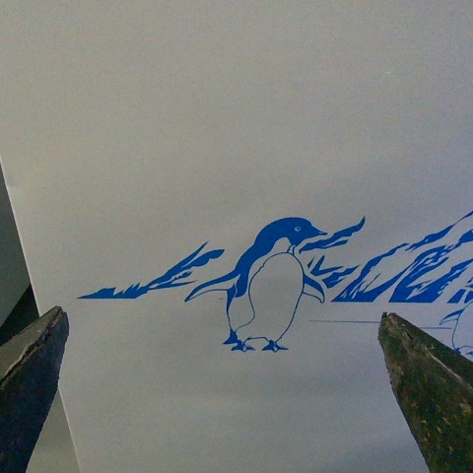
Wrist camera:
Prompt: how far forward must the claw go to be level with the white penguin-printed fridge near 218,118
Roughly is fine.
Response: 160 mm

Prompt: Need the vertical delta between the gripper's pointing axis and the white penguin-printed fridge near 218,118 in end-effector coordinates. Roughly is fine.
Response: 16 mm up

